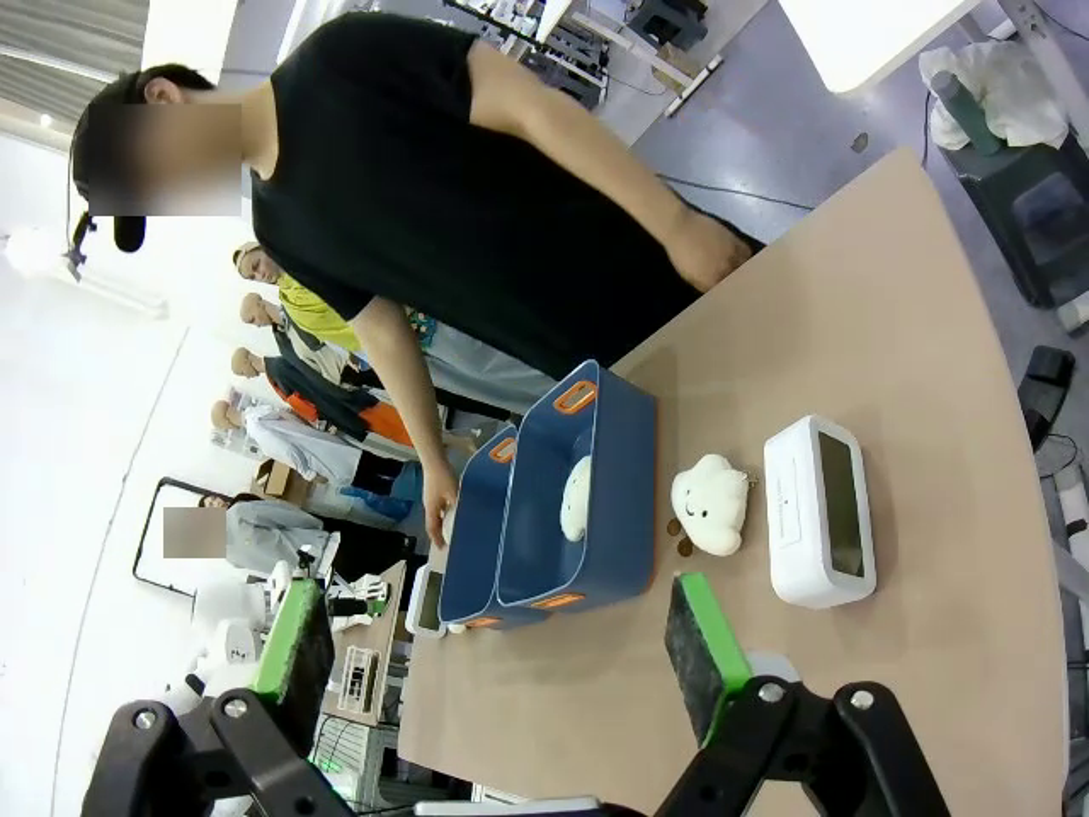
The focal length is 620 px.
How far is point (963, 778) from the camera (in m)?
0.277
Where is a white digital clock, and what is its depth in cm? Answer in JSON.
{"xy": [814, 477], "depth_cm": 41.2}
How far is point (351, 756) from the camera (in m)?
1.965
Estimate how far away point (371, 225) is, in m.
0.759
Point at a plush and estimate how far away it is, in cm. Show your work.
Pixel: (708, 494)
Opposite edges: (701, 548), (714, 455)
Size in the image = sqrt((714 - 701)^2 + (548 - 455)^2) = 94 px
True size: about 9.0 cm
Distance = focal length * true size / size in the image = 620 * 9.0 / 94 = 59.4 cm
